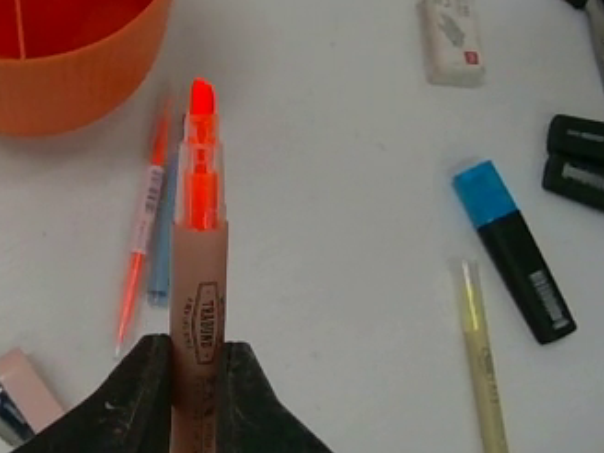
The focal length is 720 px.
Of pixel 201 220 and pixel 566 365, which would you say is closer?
pixel 201 220

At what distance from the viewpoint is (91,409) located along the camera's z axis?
3.90 inches

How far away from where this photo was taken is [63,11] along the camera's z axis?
1.100 ft

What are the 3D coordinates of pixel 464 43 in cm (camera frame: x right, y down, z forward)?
(9.4, -10.7, 44.1)

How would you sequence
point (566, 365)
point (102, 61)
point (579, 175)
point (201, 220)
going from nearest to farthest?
point (201, 220) < point (102, 61) < point (566, 365) < point (579, 175)

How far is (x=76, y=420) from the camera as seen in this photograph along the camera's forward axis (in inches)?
3.72

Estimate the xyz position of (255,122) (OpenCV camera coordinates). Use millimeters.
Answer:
(-27, -57, 404)

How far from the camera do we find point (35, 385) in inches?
12.09

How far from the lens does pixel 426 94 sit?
1.444 feet

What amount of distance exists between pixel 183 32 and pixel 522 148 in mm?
210

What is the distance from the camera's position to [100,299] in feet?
1.143

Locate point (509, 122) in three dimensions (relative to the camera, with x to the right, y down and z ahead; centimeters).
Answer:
(12.2, -6.1, 44.9)

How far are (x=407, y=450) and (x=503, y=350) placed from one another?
0.259 feet

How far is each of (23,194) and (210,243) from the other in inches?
10.15

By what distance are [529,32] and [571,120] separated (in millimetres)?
69

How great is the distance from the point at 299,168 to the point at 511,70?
0.155m

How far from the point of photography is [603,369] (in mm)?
413

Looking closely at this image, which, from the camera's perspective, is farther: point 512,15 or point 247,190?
point 512,15

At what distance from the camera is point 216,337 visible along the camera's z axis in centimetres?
13.6

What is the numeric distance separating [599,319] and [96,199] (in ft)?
0.940

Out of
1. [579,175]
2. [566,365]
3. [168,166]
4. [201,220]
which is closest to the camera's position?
[201,220]

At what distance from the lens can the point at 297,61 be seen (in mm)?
424

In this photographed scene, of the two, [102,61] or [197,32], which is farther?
[197,32]
